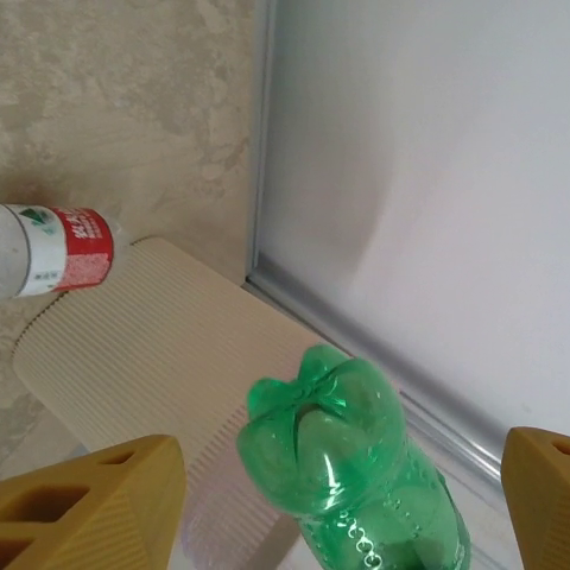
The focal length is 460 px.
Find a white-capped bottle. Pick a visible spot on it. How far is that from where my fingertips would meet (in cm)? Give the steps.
Where the fingertips would meet: pixel (338, 450), depth ≈ 9.4 cm
White-capped bottle: pixel (21, 249), depth ≈ 28.3 cm
Forward = object depth − fingertip depth = 28.3 − 9.4 = 18.9 cm
Right of the fingertips ≈ -19.4 cm
Down from the fingertips ≈ -5.4 cm
Total distance = √(forward² + right² + down²) = √(18.9² + (-19.4)² + (-5.4)²) = 27.6 cm
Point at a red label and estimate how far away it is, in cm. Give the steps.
Location: (90, 246)
Edge pixels: (82, 209), (84, 287)
Span in the image = √((84 − 82)² + (287 − 209)²) = 78 px
Physical span ≈ 5.7 cm
Depth = focal length × physical span / span in the image = 460 × 5.7 / 78 = 33.6 cm
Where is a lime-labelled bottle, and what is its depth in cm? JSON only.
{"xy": [328, 451], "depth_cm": 15.2}
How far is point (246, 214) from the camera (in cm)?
68.1
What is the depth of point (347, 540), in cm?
16.9
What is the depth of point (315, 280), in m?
0.88
